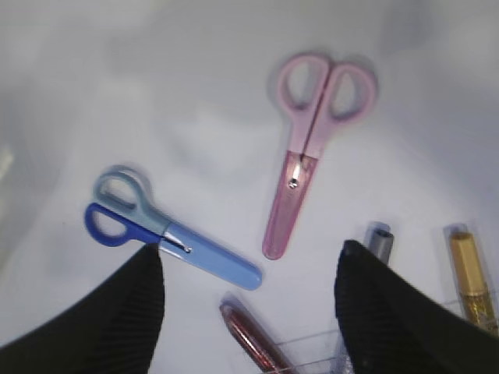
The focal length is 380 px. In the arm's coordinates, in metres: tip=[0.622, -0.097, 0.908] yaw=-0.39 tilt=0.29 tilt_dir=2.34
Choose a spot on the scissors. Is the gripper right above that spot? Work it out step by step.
Scissors: pixel (314, 122)
Spot straight below the gripper: (291, 163)
Error right in the image ~ 0.011 m
Error up in the image ~ 0.023 m
Image right, in the arm's axes = (cos(yaw), sin(yaw)) = (cos(-0.39), sin(-0.39)) = (0.925, -0.380)
Image up, in the arm's axes = (-sin(yaw), cos(yaw)) = (0.380, 0.925)
Move = error right * image right + error up * image up = 0.011 * (0.925, -0.380) + 0.023 * (0.380, 0.925) = (0.019, 0.017) m
New position = tip + move = (0.622, -0.097) + (0.019, 0.017) = (0.641, -0.080) m
Length of the move = sqrt(0.019**2 + 0.017**2) = 0.025 m
Lined up (within 0.02 m)? 0.025 >= 0.02, so no
